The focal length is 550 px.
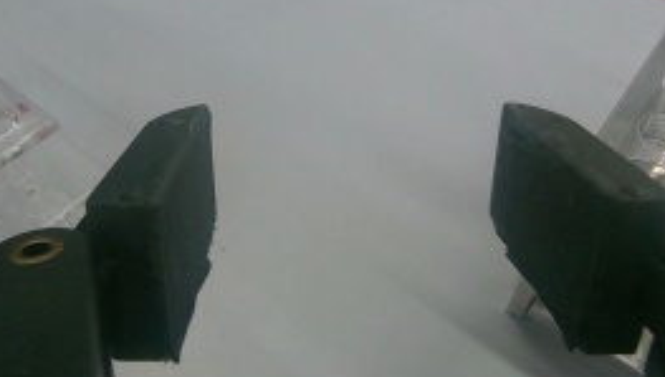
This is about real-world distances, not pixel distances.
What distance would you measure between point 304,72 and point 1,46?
18.6 cm

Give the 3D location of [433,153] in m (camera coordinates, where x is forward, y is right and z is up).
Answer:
(0.259, 0.047, 0.017)

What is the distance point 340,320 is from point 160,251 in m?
0.151

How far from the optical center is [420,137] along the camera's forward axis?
0.869 ft

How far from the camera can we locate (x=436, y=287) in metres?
0.216

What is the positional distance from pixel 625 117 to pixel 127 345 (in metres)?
0.157

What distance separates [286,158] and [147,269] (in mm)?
195

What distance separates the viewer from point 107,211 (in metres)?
0.063

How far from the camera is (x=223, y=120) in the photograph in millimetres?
276

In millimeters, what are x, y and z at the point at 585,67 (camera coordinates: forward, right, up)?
(293, 135, 65)

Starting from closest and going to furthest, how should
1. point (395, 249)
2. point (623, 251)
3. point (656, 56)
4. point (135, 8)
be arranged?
point (623, 251) < point (656, 56) < point (395, 249) < point (135, 8)

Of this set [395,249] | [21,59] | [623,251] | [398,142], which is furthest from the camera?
[21,59]

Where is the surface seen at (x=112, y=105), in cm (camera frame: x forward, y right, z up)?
(28.5, -11.7, 4.4)

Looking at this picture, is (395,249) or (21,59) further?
(21,59)

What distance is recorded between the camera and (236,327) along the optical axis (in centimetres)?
20.8

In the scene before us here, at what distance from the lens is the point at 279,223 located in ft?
0.775

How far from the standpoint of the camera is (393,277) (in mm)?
220

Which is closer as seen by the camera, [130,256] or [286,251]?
[130,256]

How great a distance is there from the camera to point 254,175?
253mm

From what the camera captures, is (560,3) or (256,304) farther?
(560,3)

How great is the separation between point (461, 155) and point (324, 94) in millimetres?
77

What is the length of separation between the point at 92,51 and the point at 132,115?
0.216 ft

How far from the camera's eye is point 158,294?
0.067 metres
